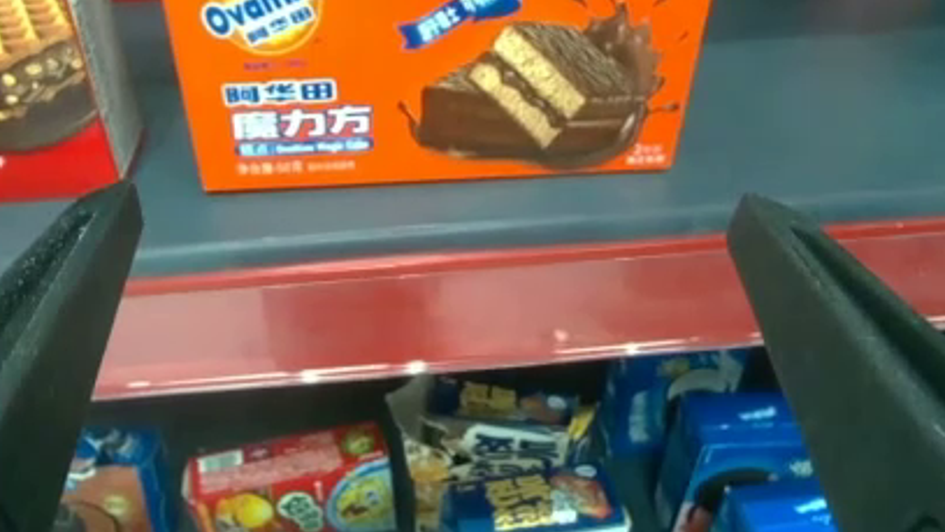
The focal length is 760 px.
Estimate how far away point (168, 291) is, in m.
0.247
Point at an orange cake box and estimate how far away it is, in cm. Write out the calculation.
Pixel: (437, 17)
Edges: (173, 35), (707, 9)
Size in pixels = sqrt((707 - 173)**2 + (35 - 9)**2) = 535 px
Real size ~ 17.3 cm
Depth = focal length * real size / size in pixels = 760 * 17.3 / 535 = 24.6 cm
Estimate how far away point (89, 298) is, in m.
0.105
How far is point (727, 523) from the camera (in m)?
0.514
